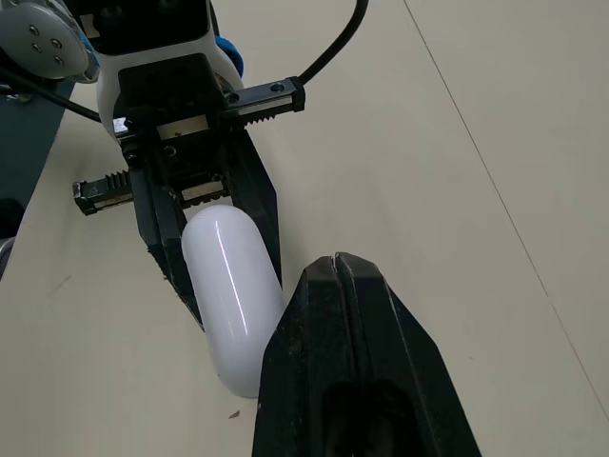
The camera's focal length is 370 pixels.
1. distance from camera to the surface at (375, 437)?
~61 mm
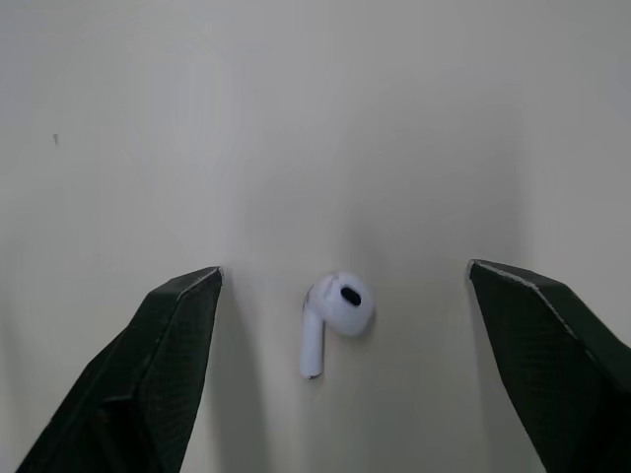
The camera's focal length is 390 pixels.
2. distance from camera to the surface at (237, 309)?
~106 mm
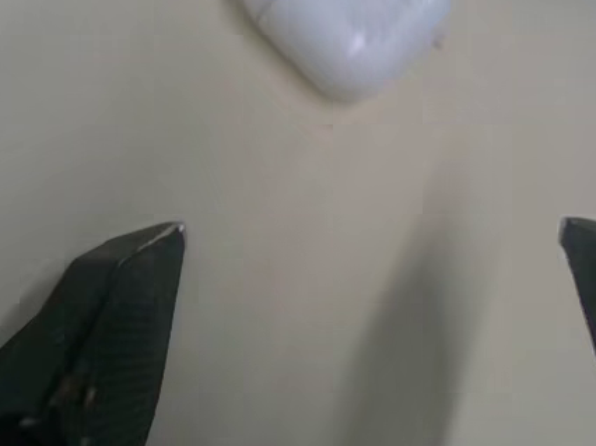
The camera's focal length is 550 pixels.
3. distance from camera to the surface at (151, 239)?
~85 mm
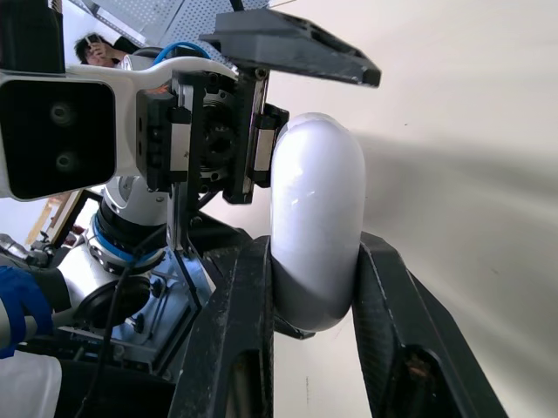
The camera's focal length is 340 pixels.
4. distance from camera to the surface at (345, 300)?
~79 mm
